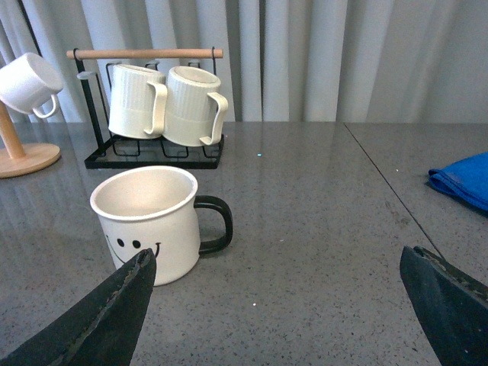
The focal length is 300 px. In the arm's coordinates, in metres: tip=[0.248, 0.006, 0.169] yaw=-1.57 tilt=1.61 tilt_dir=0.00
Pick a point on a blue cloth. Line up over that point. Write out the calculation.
Blue cloth: pixel (465, 179)
Spot straight below the gripper: below the image
Gap right in the image ≈ 0.298 m
Gap up in the image ≈ 0.299 m
Image right, in the arm's axes = (cos(yaw), sin(yaw)) = (cos(-1.57), sin(-1.57)) = (0.001, -1.000)
Image up, in the arm's axes = (-sin(yaw), cos(yaw)) = (1.000, 0.001)
Move = gap right * image right + gap up * image up = 0.298 * (0.001, -1.000) + 0.299 * (1.000, 0.001) = (0.299, -0.298) m
New position = tip + move = (0.248, 0.006) + (0.299, -0.298) = (0.547, -0.292) m
Distance to move = sqrt(0.299^2 + (-0.298)^2) = 0.422 m
Lined up already (within 0.02 m)? 0.422 >= 0.02, so no
